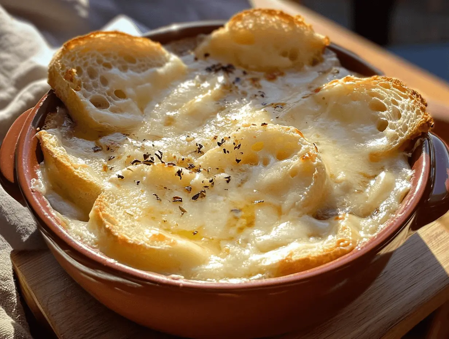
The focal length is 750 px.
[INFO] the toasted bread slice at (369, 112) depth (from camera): 33.1 cm
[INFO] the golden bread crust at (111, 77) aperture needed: 6.2 cm
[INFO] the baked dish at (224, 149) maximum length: 15.5 cm
